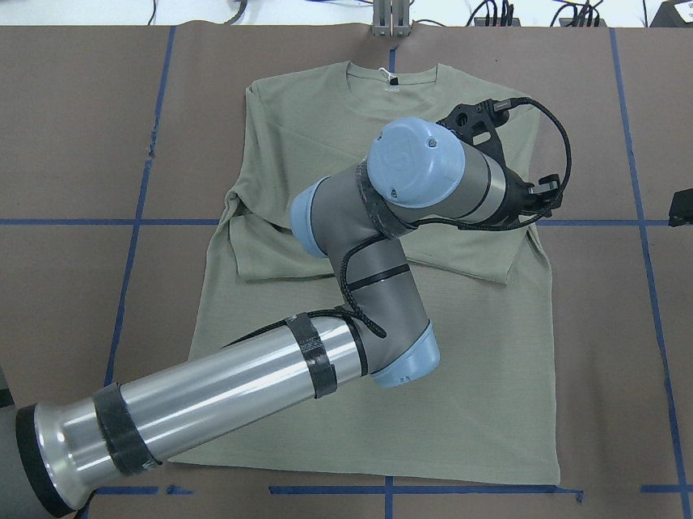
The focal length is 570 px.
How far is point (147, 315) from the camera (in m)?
0.835
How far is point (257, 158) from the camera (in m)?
0.925
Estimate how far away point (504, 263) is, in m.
0.874
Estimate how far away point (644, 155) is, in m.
0.942
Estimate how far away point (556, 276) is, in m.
0.865
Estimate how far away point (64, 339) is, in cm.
82.4
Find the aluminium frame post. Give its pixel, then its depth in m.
(390, 18), 0.991 m
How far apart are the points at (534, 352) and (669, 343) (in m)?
0.200
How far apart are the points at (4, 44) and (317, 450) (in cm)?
93.3
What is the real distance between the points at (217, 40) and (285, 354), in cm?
76.1
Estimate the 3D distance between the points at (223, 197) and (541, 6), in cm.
79.7
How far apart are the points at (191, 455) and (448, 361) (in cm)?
37.5
